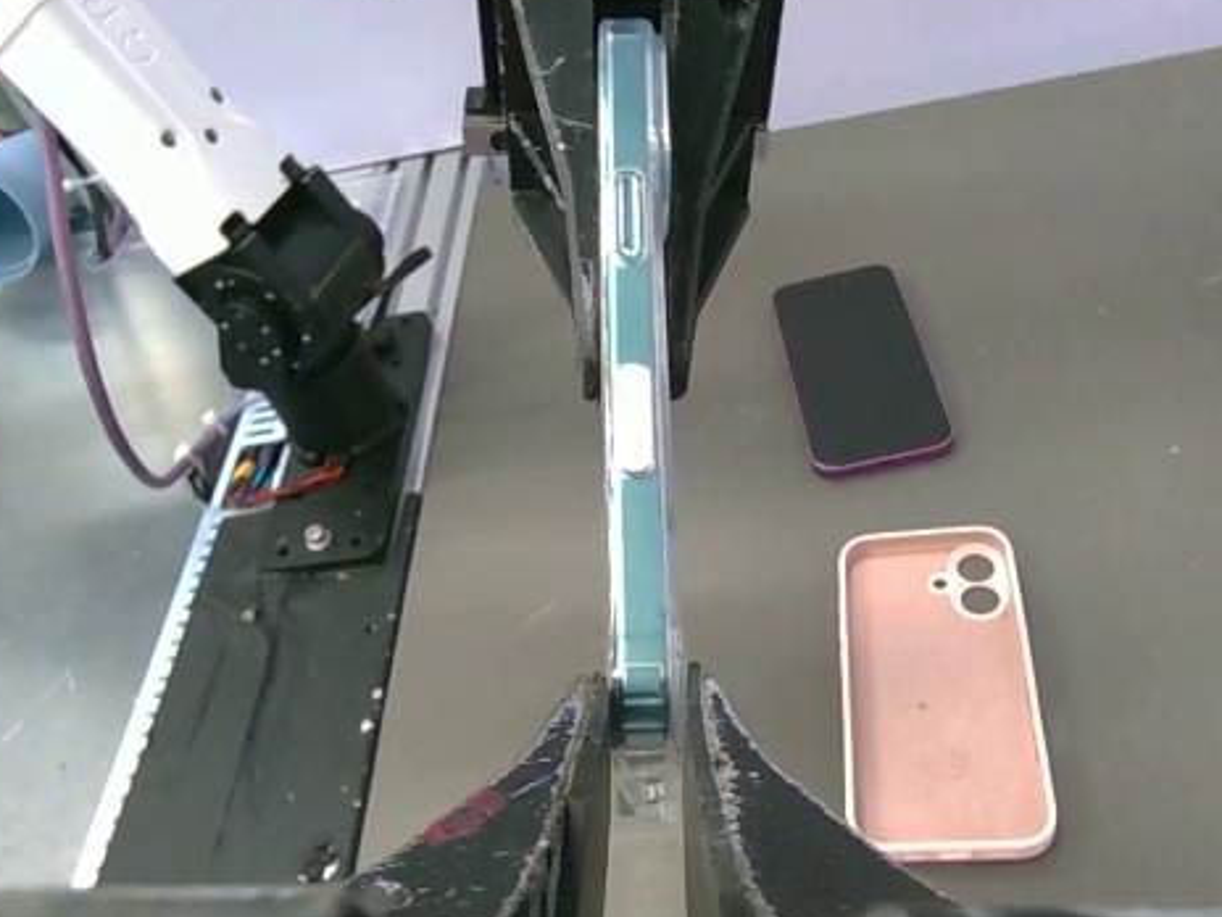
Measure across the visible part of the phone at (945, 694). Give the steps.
Real size ≈ 7.7 cm
Endpoints: (843, 700), (1035, 690)
Size in the image = √((1035 − 843)² + (700 − 690)²) = 192 px
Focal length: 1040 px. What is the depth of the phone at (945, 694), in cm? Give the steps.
Distance from the camera = focal length × real size ÷ size in the image = 1040 × 7.7 ÷ 192 = 41.7 cm
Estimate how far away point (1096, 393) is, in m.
0.510
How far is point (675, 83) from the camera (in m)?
0.212
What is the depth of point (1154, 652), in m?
0.417
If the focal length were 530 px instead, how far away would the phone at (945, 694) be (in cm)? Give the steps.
Distance from the camera = focal length × real size ÷ size in the image = 530 × 7.7 ÷ 192 = 21.3 cm
